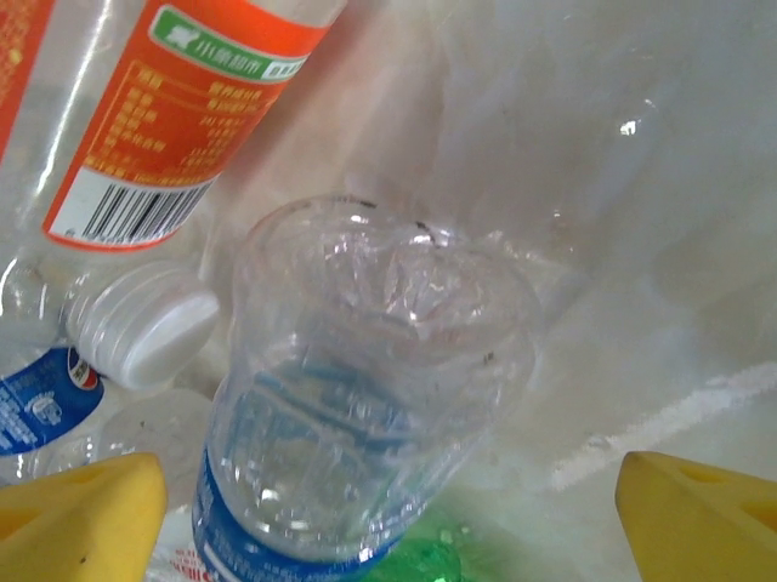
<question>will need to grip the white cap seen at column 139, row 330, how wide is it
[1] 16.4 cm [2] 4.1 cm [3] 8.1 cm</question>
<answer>[2] 4.1 cm</answer>
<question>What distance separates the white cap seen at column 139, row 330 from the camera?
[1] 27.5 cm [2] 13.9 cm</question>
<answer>[2] 13.9 cm</answer>
